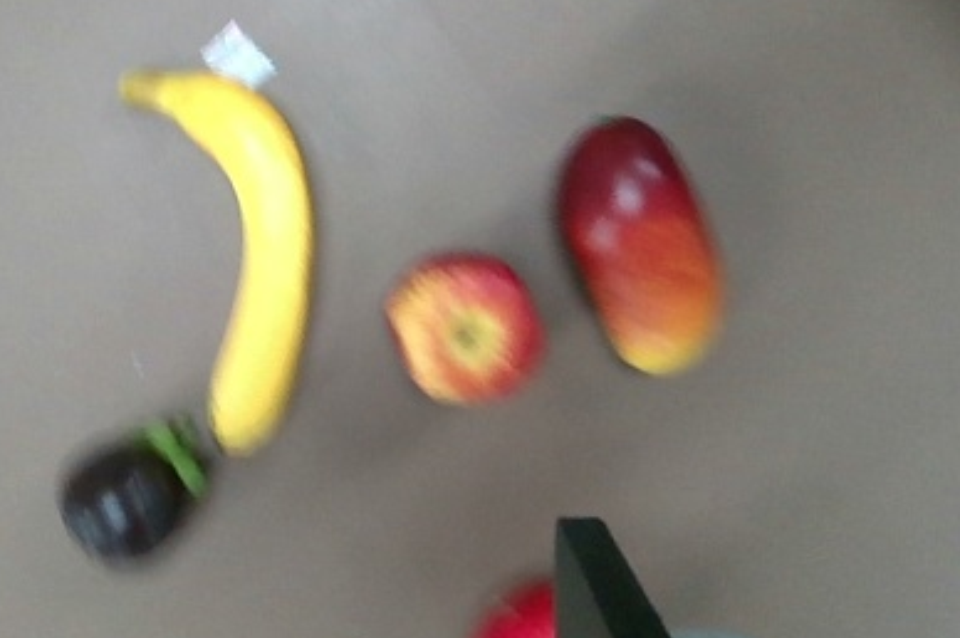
Q1. Depth to the banana, please.
A1. 45.6 centimeters

Q2. How wide do my fingers need to spread to hold the apple at x=461, y=312?
A2. 6.2 centimeters

